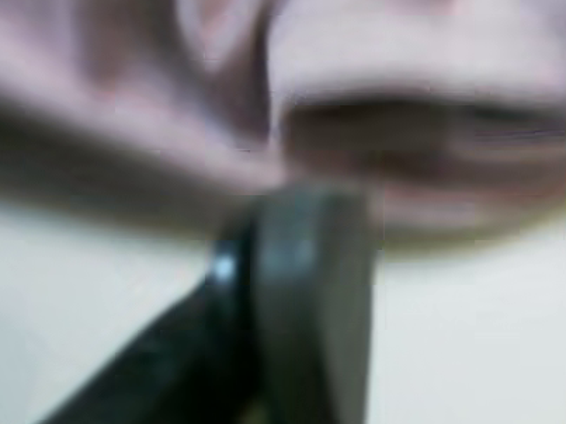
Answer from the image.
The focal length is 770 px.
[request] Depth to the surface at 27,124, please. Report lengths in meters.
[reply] 0.244 m
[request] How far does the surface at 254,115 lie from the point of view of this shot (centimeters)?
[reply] 21.7 cm
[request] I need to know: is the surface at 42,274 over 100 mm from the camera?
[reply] yes
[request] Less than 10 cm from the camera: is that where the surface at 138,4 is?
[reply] no
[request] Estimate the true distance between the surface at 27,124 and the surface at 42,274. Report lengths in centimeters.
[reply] 4.3 cm
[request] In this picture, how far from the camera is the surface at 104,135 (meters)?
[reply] 0.223 m
